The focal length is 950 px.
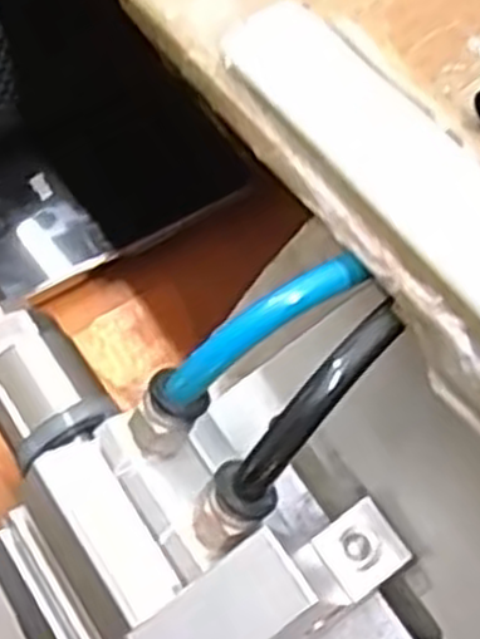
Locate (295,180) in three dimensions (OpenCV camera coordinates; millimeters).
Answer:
(14, -34, 227)

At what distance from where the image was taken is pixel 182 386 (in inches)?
8.69

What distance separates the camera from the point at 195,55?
24.5 cm

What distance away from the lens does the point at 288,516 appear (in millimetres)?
273

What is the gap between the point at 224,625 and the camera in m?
0.20

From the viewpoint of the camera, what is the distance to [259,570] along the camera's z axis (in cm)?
20.5

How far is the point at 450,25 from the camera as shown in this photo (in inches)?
9.83

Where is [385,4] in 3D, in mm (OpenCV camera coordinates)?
(40, -87, 255)

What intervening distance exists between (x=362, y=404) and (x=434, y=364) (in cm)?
6.8

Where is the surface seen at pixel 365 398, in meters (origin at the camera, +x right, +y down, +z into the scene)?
(0.036, 0.023, 0.275)

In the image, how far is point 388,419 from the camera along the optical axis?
0.27 m

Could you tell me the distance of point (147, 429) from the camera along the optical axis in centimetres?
22.5

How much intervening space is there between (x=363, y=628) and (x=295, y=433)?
8.2cm

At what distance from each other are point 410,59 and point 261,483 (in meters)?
0.12

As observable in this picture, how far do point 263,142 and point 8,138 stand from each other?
18.6cm

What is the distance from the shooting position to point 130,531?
0.767 feet

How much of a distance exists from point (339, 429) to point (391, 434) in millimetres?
15
